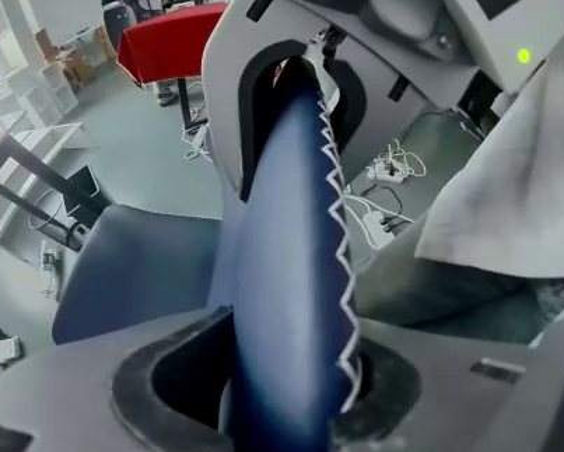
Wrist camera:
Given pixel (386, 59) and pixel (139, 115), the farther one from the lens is pixel (139, 115).
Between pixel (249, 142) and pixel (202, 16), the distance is 1045 millimeters.
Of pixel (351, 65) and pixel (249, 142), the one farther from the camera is pixel (249, 142).
